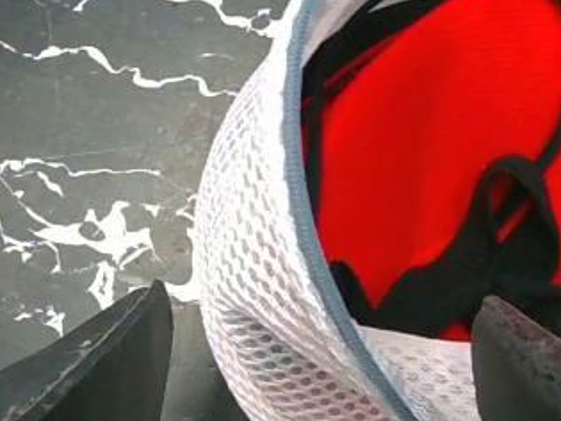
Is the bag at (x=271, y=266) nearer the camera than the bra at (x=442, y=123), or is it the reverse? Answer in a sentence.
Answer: The bag is nearer the lens.
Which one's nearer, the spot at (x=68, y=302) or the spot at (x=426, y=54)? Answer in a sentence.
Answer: The spot at (x=426, y=54) is in front.
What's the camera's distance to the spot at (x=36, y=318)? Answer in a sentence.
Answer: It's 10.6 inches away.
